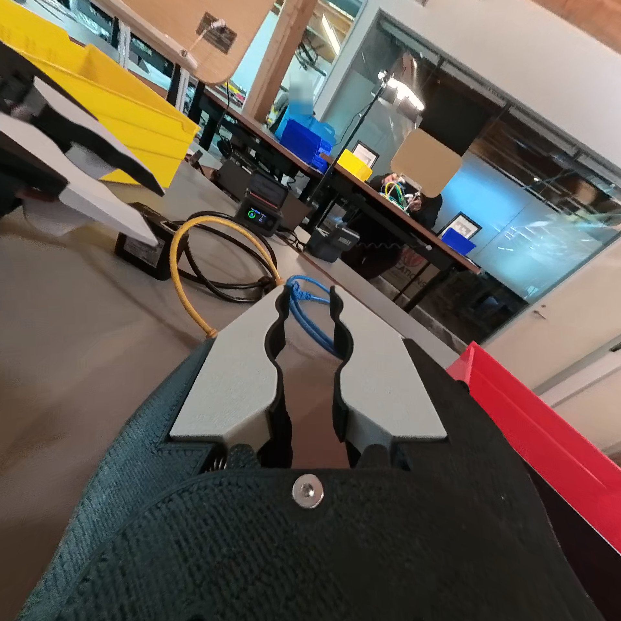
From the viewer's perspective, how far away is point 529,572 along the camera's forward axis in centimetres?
4.1

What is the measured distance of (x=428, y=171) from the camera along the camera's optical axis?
4.807 feet

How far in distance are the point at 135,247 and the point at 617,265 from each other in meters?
4.589

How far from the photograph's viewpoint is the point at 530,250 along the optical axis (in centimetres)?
324.0

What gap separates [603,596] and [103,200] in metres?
0.459

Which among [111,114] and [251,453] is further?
[111,114]

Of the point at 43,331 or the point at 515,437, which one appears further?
the point at 515,437

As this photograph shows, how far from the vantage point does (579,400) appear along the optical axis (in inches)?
136.91

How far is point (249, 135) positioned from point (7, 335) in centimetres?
218.4

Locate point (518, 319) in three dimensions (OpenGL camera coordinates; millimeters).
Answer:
(2724, -121, -3410)

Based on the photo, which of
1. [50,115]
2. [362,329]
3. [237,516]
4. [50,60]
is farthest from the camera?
[50,60]

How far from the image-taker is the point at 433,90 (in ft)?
10.417

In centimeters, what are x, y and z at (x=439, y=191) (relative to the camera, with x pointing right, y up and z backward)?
(73.3, 68.0, -148.6)

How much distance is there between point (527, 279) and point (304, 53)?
4142 mm

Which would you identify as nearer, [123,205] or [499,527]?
[499,527]

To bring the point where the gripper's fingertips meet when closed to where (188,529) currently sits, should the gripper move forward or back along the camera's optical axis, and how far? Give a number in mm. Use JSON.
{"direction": "back", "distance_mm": 108}

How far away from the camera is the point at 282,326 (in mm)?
104

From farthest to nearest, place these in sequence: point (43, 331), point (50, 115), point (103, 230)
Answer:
point (103, 230), point (50, 115), point (43, 331)

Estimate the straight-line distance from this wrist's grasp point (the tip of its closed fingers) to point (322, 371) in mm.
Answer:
159

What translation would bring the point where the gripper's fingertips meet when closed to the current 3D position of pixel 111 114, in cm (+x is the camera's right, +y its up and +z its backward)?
(-20.6, 18.9, -11.6)

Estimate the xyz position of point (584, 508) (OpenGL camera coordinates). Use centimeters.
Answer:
(30.5, -22.0, -29.0)

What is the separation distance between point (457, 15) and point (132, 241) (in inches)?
172.39

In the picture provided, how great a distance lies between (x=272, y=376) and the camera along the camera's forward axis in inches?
3.15

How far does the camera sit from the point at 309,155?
69.05 inches

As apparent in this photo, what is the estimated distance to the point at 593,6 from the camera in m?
2.405

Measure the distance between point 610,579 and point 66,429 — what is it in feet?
1.220

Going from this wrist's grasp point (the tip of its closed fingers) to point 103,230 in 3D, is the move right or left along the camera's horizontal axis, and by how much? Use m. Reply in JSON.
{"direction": "left", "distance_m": 0.205}
